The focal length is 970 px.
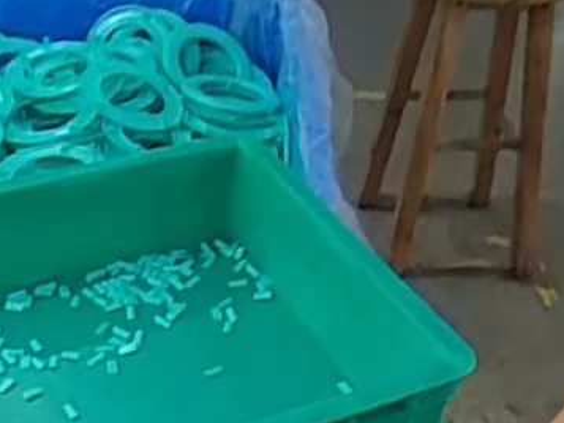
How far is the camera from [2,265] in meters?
0.62

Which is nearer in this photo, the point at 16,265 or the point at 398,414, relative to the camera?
the point at 398,414

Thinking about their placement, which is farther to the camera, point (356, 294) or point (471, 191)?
point (471, 191)

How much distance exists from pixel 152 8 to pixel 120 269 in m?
0.55

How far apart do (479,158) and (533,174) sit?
8.16 inches

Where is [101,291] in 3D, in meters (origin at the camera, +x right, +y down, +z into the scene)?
(-0.120, 0.053, 0.641)

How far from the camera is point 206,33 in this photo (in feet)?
3.78

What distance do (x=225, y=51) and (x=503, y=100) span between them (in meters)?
0.79

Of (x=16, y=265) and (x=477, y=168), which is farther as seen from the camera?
(x=477, y=168)

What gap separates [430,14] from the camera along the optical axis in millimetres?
1701

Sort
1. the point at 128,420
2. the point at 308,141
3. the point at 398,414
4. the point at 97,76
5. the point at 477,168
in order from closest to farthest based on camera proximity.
the point at 398,414 < the point at 128,420 < the point at 308,141 < the point at 97,76 < the point at 477,168

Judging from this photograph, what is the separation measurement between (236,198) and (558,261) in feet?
4.13

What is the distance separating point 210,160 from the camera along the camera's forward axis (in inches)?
25.71

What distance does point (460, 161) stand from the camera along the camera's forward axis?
1933 mm

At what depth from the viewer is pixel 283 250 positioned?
2.125 feet

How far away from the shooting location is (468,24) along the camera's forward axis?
163.5 cm

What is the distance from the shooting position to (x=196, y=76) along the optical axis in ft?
3.74

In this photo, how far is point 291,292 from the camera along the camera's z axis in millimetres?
639

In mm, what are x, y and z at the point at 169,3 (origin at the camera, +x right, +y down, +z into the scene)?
(-131, -241, 1142)

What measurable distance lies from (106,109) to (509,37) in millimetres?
944

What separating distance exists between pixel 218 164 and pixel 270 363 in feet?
0.49

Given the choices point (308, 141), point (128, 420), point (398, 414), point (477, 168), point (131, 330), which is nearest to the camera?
point (398, 414)

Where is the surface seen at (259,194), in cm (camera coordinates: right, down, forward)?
(-1.5, -1.1, 65.8)
